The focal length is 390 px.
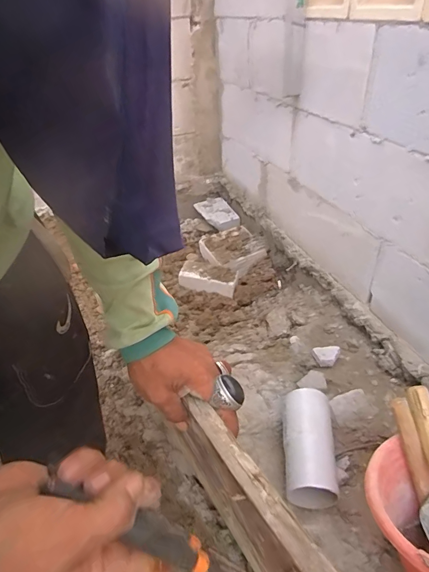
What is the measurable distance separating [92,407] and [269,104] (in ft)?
3.693

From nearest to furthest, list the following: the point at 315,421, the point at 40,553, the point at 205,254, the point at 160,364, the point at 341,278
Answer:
the point at 40,553, the point at 160,364, the point at 315,421, the point at 341,278, the point at 205,254

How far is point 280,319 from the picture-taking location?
107.7cm

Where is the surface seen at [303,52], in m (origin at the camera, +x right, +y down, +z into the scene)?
(0.222, -0.587, 0.988)

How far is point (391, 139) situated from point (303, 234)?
1.433ft

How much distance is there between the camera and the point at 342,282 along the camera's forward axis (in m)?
1.061

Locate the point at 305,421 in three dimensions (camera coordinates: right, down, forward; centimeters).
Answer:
(17.2, 25.5, 73.6)

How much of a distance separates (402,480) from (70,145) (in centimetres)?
68.9

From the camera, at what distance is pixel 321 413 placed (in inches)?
29.75

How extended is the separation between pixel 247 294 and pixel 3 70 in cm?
123.8

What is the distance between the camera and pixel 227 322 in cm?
126.8

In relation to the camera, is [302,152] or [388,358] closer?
[388,358]

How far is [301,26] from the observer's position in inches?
37.89

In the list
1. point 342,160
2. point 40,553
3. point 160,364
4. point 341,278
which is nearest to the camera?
point 40,553

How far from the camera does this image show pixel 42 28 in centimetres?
15.7

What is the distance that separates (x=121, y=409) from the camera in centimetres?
92.1

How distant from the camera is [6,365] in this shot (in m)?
0.437

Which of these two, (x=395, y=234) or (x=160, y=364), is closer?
(x=160, y=364)

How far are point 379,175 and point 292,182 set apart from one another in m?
0.382

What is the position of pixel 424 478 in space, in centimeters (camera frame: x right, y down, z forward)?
(31.8, 29.2, 59.2)

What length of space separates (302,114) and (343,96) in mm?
180

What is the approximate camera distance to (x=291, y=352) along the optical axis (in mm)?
1004

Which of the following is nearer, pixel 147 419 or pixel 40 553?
pixel 40 553
